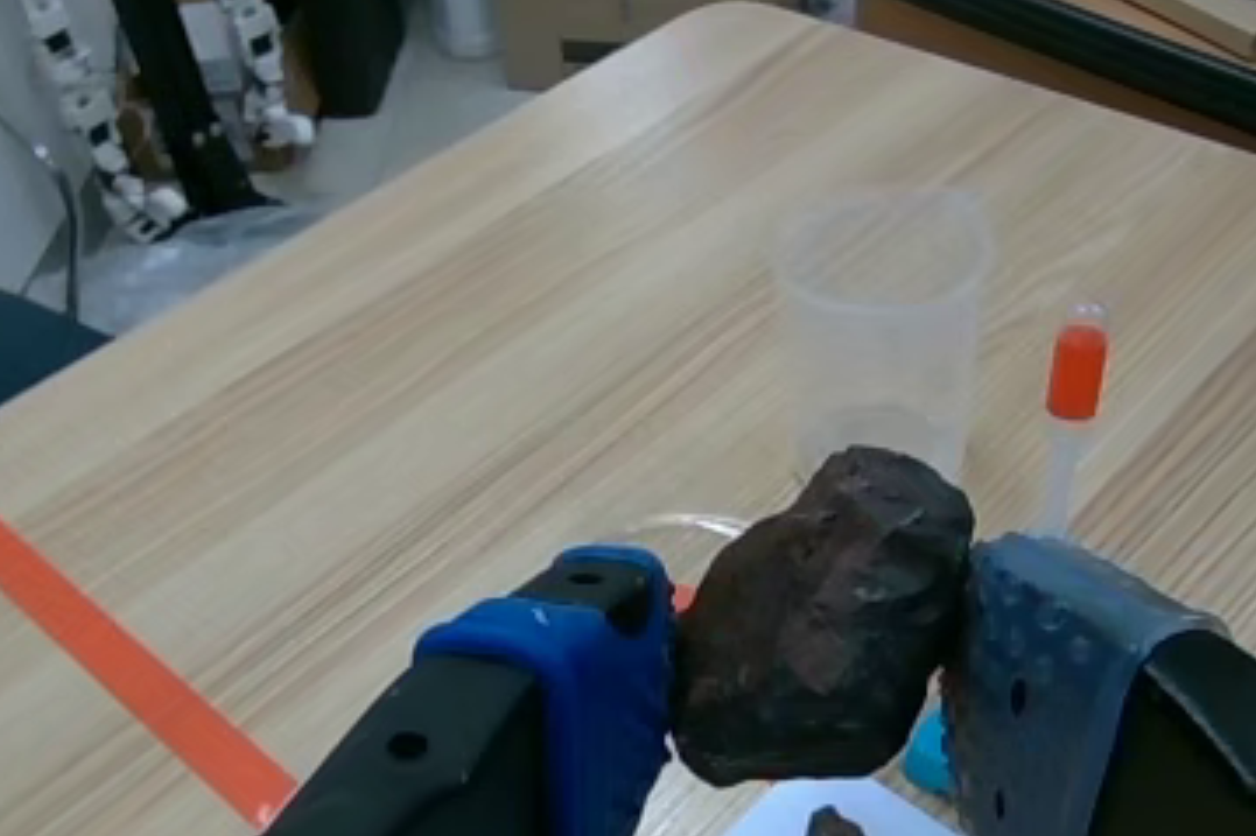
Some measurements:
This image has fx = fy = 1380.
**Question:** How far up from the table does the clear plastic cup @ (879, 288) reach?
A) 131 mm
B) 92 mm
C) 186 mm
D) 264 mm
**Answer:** B

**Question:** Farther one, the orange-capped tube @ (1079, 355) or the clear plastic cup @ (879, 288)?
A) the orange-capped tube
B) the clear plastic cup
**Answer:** B

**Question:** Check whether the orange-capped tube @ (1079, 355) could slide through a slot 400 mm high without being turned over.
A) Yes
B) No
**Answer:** A

